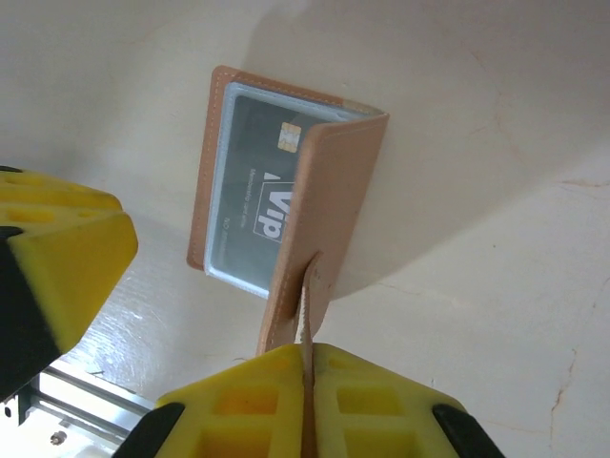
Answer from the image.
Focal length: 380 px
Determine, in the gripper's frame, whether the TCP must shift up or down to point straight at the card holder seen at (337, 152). up
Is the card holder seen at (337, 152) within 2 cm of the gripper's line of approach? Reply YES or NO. NO
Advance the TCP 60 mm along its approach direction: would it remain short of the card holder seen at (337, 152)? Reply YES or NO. NO
